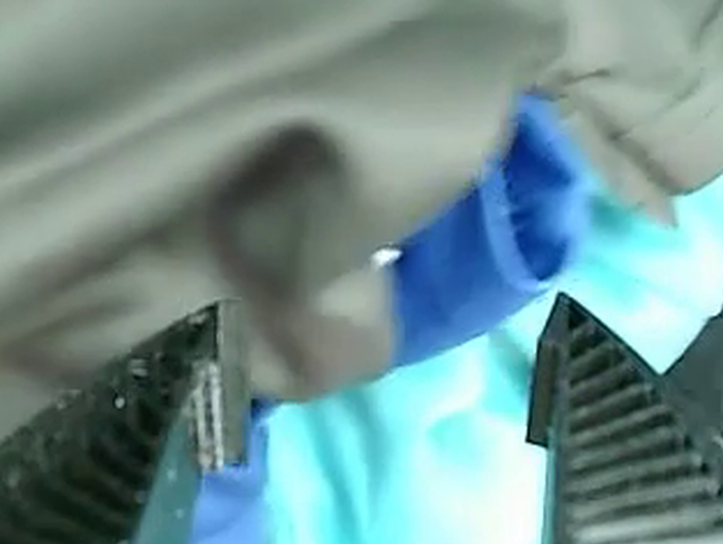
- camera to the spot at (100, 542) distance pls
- Somewhere near 0.099 m.
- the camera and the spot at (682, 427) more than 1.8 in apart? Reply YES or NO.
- YES.
